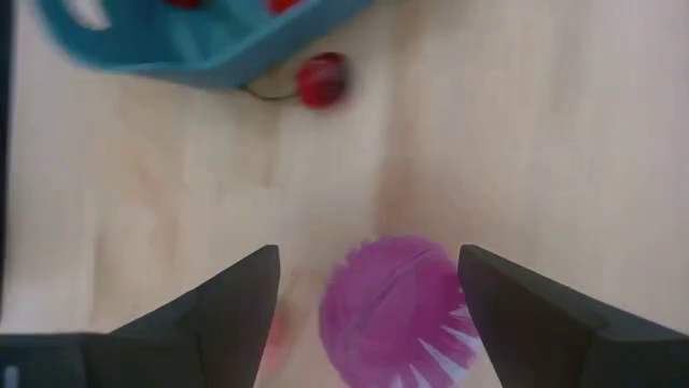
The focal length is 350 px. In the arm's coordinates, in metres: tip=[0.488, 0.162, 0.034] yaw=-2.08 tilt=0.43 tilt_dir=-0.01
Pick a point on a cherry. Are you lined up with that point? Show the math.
Cherry: at (321, 79)
Spot straight below the gripper: (387, 241)
Offset right in the image ≈ -0.023 m
Offset up in the image ≈ 0.064 m
Image right, in the arm's axes = (cos(yaw), sin(yaw)) = (cos(-2.08), sin(-2.08)) = (-0.487, -0.873)
Image up, in the arm's axes = (-sin(yaw), cos(yaw)) = (0.873, -0.487)
Move = offset right * image right + offset up * image up = -0.023 * (-0.487, -0.873) + 0.064 * (0.873, -0.487) = (0.067, -0.011) m
Goal = tip + move = (0.488, 0.162) + (0.067, -0.011) = (0.555, 0.151) m
Distance to move = sqrt(0.067^2 + (-0.011)^2) = 0.068 m
Lined up (within 0.02 m)? 0.068 >= 0.02, so no
